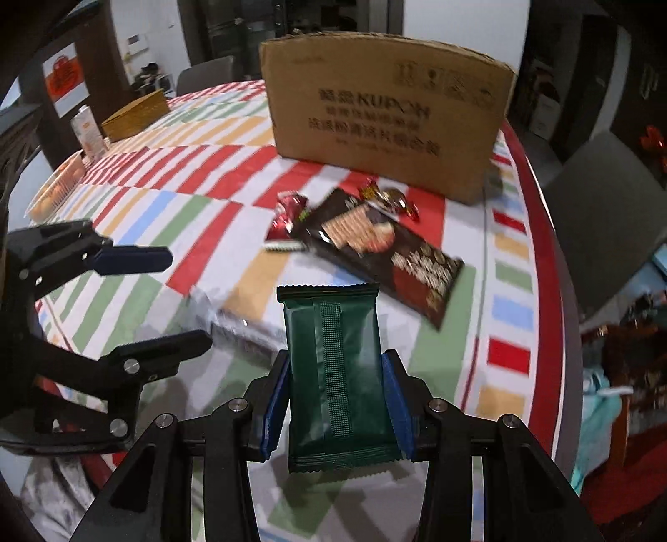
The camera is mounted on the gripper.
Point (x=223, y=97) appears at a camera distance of 20.0 in.
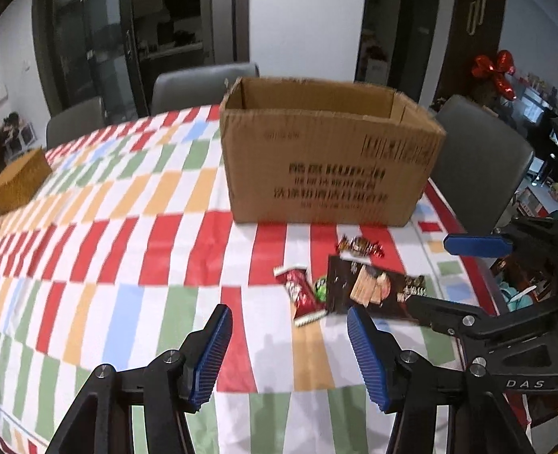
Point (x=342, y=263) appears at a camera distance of 9.3 in.
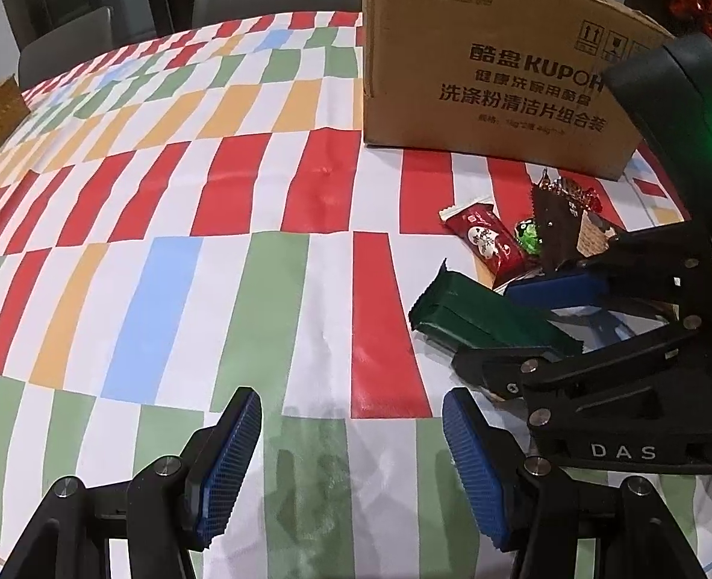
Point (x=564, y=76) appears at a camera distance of 7.6 in.
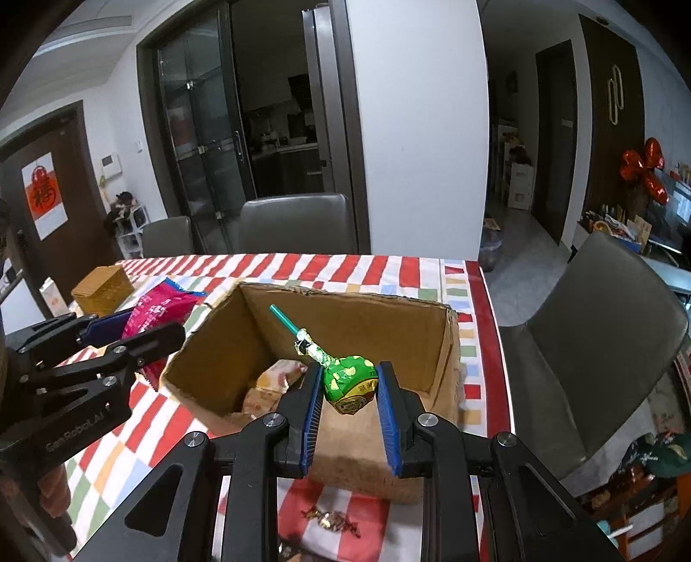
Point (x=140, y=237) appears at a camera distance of 64.9 in.
